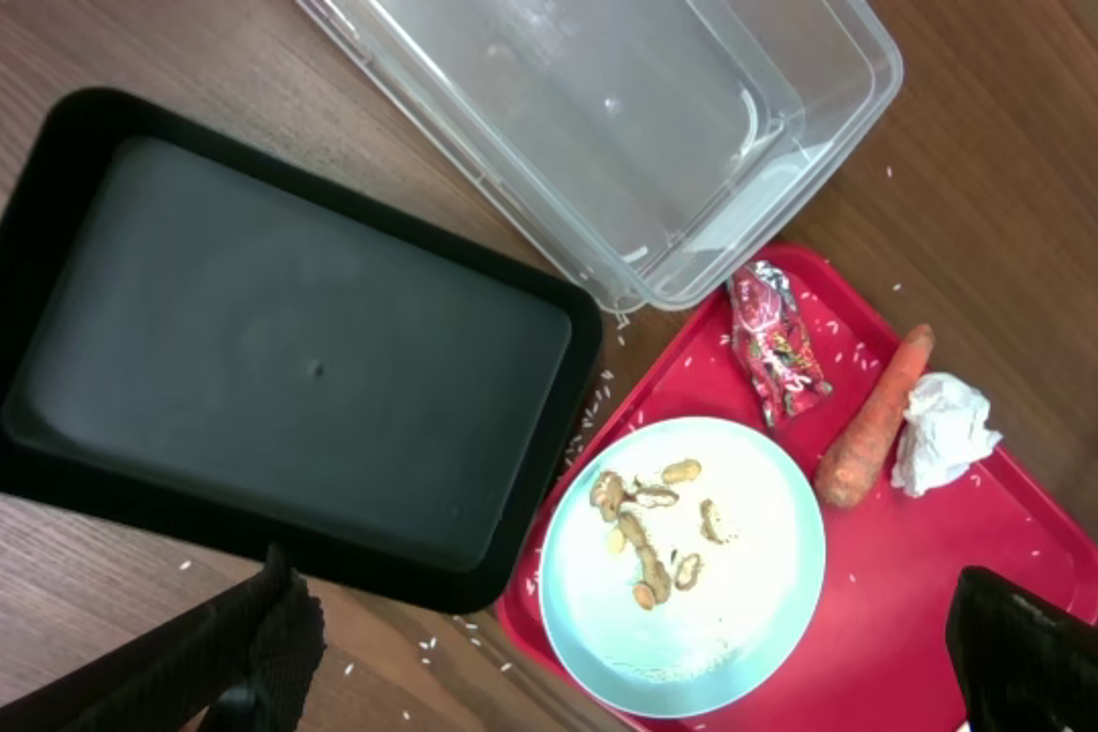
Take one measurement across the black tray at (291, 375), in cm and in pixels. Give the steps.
Real size ≈ 19.4 cm
Opposite edges: (200, 541), (341, 188)
Size in pixels = √((341 - 200)² + (541 - 188)²) = 380 px
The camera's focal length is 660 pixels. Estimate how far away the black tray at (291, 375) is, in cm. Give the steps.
Depth = focal length · real size / size in pixels = 660 · 19.4 / 380 = 33.7 cm
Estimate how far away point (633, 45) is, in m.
0.394
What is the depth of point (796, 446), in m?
0.435
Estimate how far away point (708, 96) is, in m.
0.408
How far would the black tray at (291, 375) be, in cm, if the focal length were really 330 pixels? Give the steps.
Depth = focal length · real size / size in pixels = 330 · 19.4 / 380 = 16.8 cm
